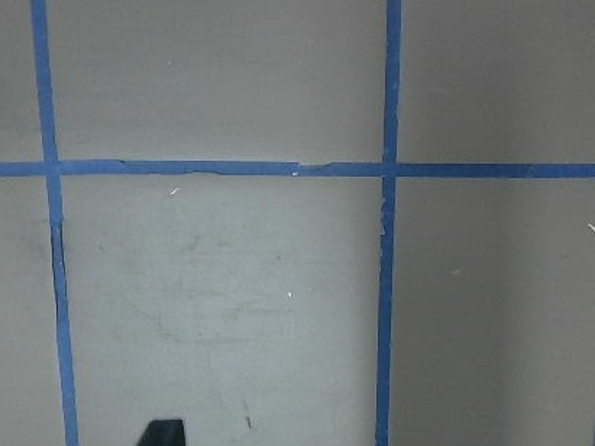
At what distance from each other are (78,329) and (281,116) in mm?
219

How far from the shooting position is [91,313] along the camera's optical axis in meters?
0.512

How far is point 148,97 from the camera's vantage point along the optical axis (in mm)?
485

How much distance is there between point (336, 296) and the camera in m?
0.496

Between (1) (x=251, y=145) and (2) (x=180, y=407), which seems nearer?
(1) (x=251, y=145)

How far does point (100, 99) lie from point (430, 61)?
0.230 metres

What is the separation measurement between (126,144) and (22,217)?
95 millimetres

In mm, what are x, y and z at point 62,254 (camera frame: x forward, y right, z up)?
(506, -171, -23)

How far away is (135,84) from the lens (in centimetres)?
48.4

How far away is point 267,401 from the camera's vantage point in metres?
0.512

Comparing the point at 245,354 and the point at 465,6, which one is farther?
the point at 245,354

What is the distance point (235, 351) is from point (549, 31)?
31.8 centimetres

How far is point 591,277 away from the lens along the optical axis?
480 millimetres

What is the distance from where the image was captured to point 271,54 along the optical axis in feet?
1.555

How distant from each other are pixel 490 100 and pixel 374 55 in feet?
0.281

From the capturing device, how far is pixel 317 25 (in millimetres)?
469

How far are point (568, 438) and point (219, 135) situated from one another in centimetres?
34.7

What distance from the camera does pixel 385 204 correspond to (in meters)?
0.484

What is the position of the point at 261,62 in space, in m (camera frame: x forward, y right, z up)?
(0.475, -0.024, 0.109)

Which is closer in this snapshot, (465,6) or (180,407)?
(465,6)

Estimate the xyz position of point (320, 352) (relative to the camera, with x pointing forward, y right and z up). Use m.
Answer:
(0.504, 0.017, -0.097)
